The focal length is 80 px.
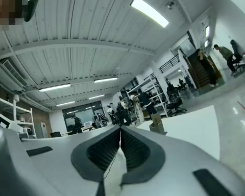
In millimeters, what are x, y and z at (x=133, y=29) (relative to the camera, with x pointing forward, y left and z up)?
(1647, -326, 1897)

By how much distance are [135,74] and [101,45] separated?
301.5cm

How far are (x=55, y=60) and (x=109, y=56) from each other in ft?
5.813

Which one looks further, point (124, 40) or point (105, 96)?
point (105, 96)

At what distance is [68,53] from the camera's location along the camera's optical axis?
1661mm

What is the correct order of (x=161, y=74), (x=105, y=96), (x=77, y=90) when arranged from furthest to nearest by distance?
(x=105, y=96) → (x=77, y=90) → (x=161, y=74)

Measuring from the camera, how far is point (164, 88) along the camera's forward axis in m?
3.136

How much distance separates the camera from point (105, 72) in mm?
3377

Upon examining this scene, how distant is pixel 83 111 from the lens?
15.012 feet

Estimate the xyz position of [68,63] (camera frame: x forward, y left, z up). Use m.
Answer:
(1.975, 1.738, 1.062)

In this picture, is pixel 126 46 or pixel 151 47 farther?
pixel 151 47

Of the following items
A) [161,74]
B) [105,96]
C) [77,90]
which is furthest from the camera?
[105,96]

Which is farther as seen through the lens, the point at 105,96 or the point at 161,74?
the point at 105,96

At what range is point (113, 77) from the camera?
348.9cm

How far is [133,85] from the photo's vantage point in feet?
19.160

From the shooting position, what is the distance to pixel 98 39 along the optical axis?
1632 mm

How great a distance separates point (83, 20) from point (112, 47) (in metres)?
1.035

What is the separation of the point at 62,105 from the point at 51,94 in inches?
51.97

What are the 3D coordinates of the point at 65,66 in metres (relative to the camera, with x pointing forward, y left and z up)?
(2.046, 1.889, 0.998)

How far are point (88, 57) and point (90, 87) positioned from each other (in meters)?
2.392

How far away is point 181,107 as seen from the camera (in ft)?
8.831

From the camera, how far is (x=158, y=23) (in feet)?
3.980

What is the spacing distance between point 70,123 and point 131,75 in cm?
490.4
